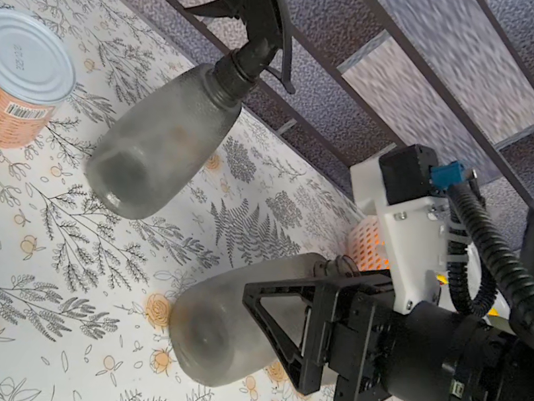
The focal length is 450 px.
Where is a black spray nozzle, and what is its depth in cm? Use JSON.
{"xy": [253, 3], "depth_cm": 29.9}
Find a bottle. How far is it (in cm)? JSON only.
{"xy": [156, 147], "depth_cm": 33.6}
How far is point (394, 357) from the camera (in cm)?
24.8
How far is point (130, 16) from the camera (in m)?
0.54
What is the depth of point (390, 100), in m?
0.67
